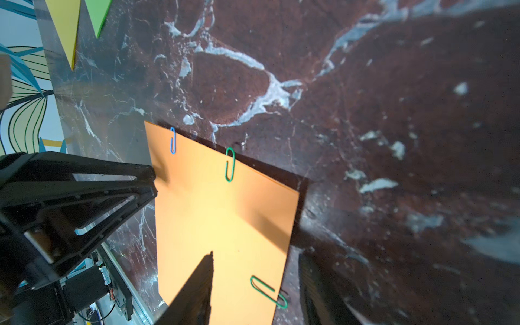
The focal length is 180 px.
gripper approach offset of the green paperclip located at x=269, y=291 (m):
0.007
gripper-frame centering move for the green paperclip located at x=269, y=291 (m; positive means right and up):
[0.008, -0.034]
